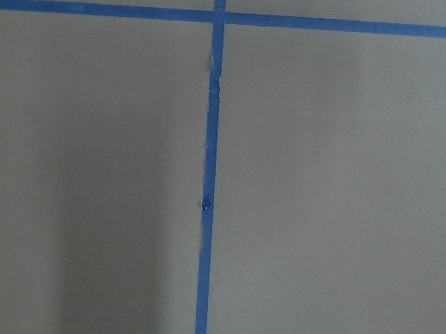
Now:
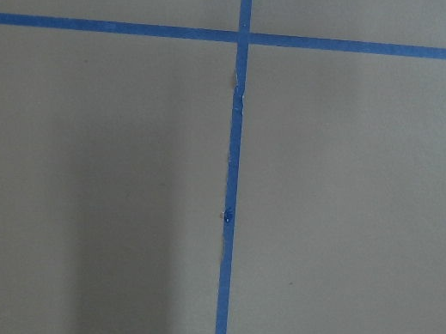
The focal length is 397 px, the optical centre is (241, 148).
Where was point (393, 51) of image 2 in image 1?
[375, 29]
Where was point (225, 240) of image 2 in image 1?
[204, 229]
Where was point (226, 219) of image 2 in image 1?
[204, 207]
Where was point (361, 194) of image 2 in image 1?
[344, 179]
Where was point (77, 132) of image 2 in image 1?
[47, 120]
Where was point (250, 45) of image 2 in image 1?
[226, 25]
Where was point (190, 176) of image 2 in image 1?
[166, 163]
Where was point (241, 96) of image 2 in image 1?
[218, 79]
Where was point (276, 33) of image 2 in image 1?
[253, 12]
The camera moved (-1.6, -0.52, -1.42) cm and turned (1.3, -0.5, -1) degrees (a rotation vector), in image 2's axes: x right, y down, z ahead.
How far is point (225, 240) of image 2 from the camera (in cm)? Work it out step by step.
Same point in image 1: (204, 229)
Lens distortion: small
Corrected for the turn = (204, 229) rotated by (-1.3, 0.5, 1) degrees = (206, 238)
Shift in x = 206 - 225 = -19 px
Pixels from centre = 206 - 241 = -35 px
Depth = (focal length × move right - pixels from centre × move ahead) / shift = (397 × (-1.6) - (-35) × (-1.42)) / (-19) = (-635.2 - 49.7) / (-19) = -684.9 / (-19) = 36.0 cm
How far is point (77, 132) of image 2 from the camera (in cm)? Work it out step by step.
Same point in image 1: (47, 120)
Lens distortion: small
Corrected for the turn = (47, 120) rotated by (-1.3, 0.5, 1) degrees = (52, 126)
Shift in x = 52 - 77 = -25 px
Pixels from centre = 52 - 241 = -189 px
Depth = (focal length × move right - pixels from centre × move ahead) / shift = (397 × (-1.6) - (-189) × (-1.42)) / (-25) = (-635.2 - 268.38) / (-25) = -903.58 / (-25) = 36.1 cm
